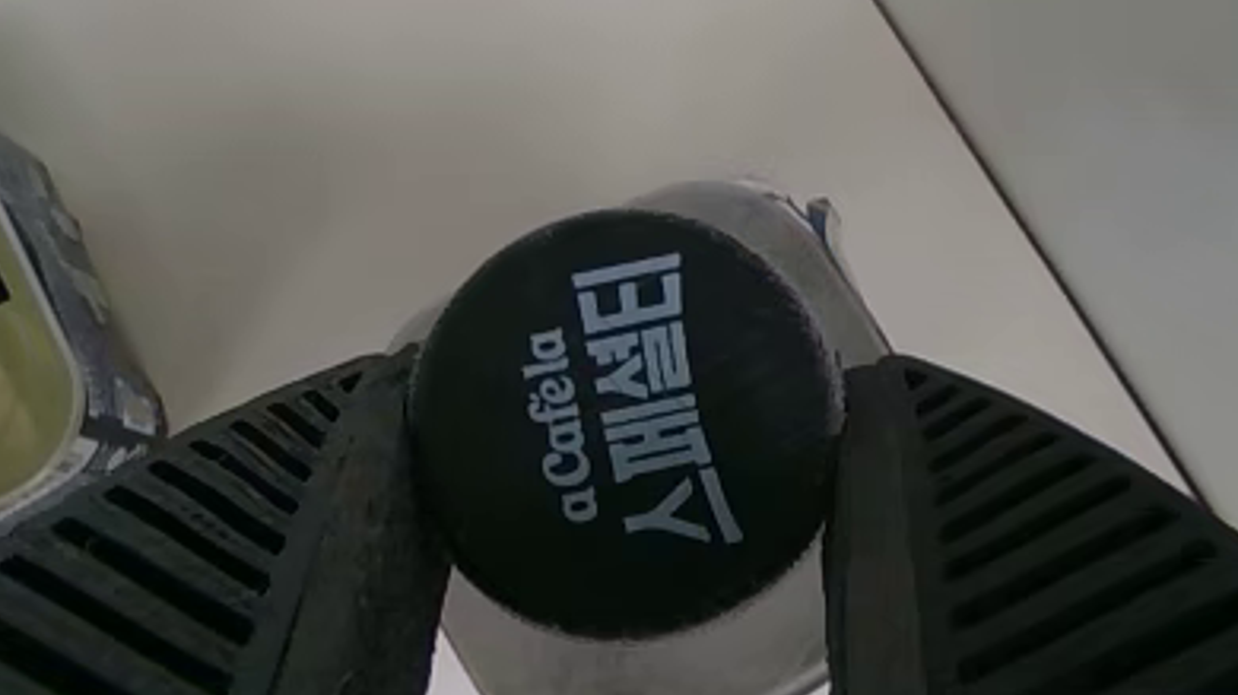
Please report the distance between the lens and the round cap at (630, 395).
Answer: approx. 10.6 cm
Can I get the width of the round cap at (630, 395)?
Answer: approx. 3.6 cm
